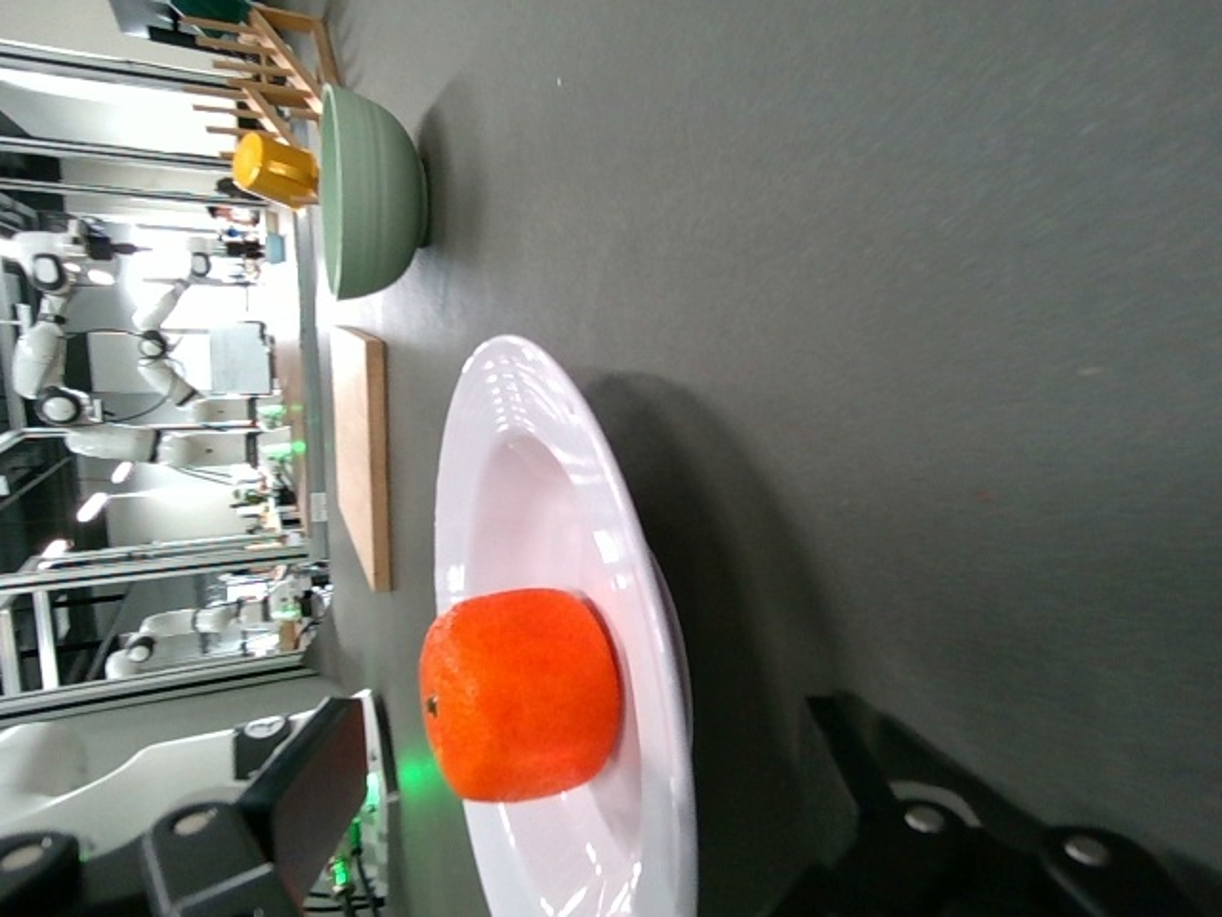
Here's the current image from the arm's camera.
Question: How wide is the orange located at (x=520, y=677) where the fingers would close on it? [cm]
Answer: 6.1 cm

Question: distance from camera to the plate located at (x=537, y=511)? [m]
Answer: 0.270 m

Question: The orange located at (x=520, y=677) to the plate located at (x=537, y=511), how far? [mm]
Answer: 71 mm

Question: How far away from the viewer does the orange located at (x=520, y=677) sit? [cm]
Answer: 21.5 cm

